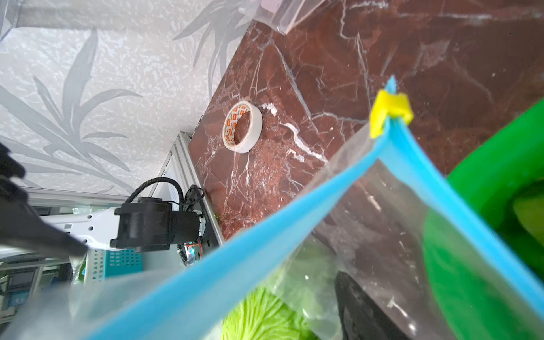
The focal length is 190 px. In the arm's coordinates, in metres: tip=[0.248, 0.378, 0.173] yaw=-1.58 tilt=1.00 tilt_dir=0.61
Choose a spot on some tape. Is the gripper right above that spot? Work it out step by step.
Tape: at (242, 109)
Going straight down, the gripper lands at: (365, 255)
Gap right in the picture ≈ -0.193 m
Gap up in the picture ≈ 0.247 m
Picture right, in the arm's axes = (cos(yaw), sin(yaw)) = (cos(-1.58), sin(-1.58)) = (-0.009, -1.000)
Picture up, in the arm's axes = (-sin(yaw), cos(yaw)) = (1.000, -0.009)
Move = gap right * picture right + gap up * picture up = -0.193 * (-0.009, -1.000) + 0.247 * (1.000, -0.009) = (0.249, 0.191) m
New position = tip + move = (0.248, 0.378) + (0.249, 0.191) = (0.497, 0.569) m
Length of the move = sqrt(0.249^2 + 0.191^2) = 0.314 m
Lined up (within 0.02 m)? 0.314 >= 0.02, so no
